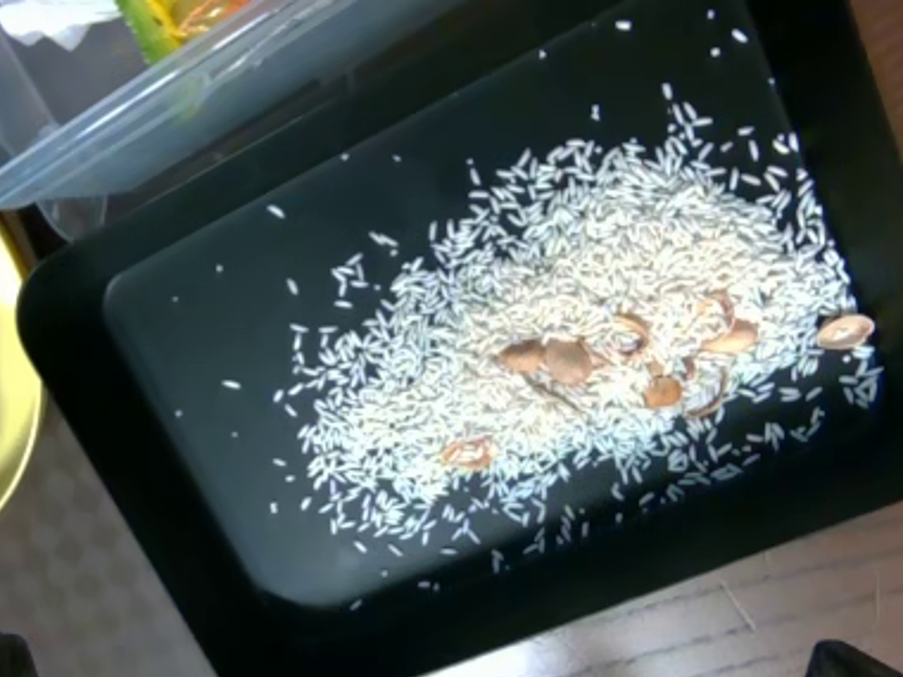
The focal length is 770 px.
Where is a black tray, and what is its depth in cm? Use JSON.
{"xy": [148, 324], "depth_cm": 29.3}
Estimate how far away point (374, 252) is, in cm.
27.6
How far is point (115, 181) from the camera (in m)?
0.260
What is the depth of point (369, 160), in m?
0.268
